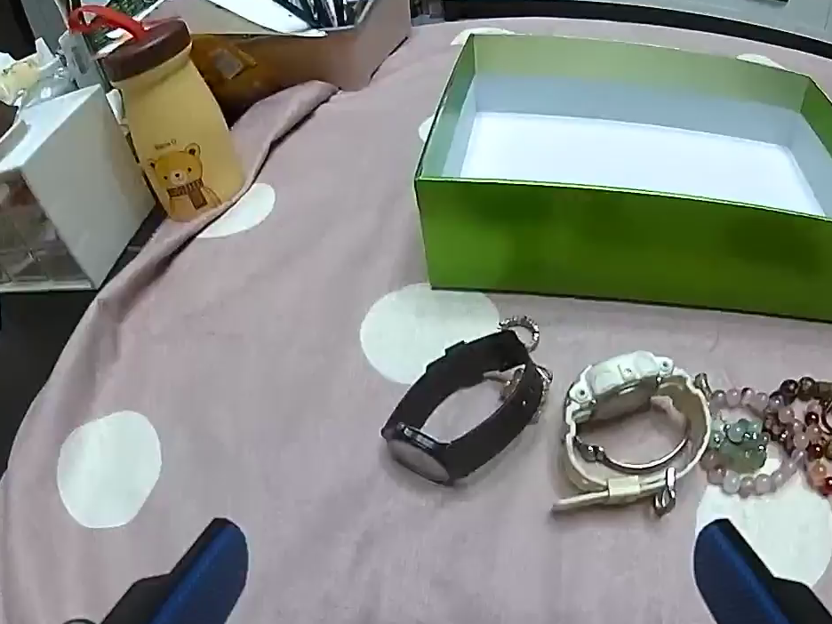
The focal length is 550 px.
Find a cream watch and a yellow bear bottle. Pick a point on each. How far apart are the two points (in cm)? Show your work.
Cream watch: pixel (618, 386), depth ≈ 21.3 cm
Yellow bear bottle: pixel (183, 141), depth ≈ 31.3 cm
Difference in the image plane ≈ 30.0 cm
Depth difference = 31.3 − 21.3 = 10.0 cm
Total distance = √(difference in the image plane² + depth difference²) = √(30.0² + 10.0²) = 31.6 cm
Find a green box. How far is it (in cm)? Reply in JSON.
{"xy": [603, 170], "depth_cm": 36.0}
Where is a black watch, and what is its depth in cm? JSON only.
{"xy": [465, 366], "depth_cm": 25.3}
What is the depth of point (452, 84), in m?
0.304
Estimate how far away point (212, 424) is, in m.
0.254
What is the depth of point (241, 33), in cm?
36.5
